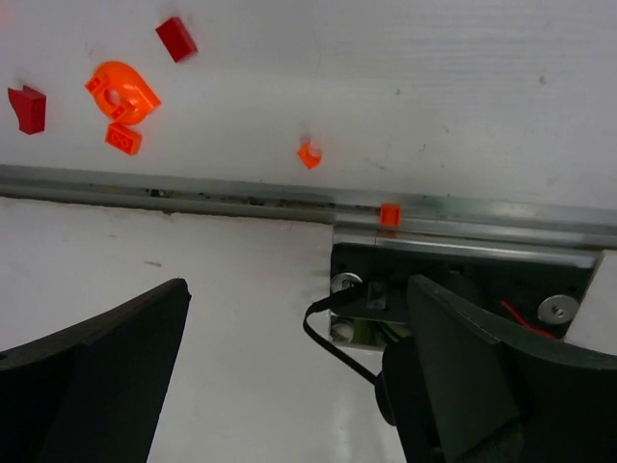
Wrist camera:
Prompt: Determine whether the spot at x=539, y=253 is positioned at a distance of less than 20 cm from the camera. (yes/no)
Response: no

Prompt: Could you work out the distance between the spot at x=204, y=129 and the spot at x=519, y=17 (centimetres)?
Response: about 22.1 cm

Prompt: Is the spot at x=87, y=81 nearer the camera than the spot at x=519, y=17, or is it the reverse?
Response: the spot at x=519, y=17

Prompt: Can you estimate how far the spot at x=67, y=211 is from the spot at x=539, y=253 (centimetres)?
Response: about 41.3 cm

Prompt: I need to know which of the spot at x=67, y=211 and the spot at x=204, y=129 is farther from the camera.
Response: the spot at x=67, y=211

Prompt: depth of the spot at x=398, y=193
I need it in centimetres.
Response: about 29.4 cm

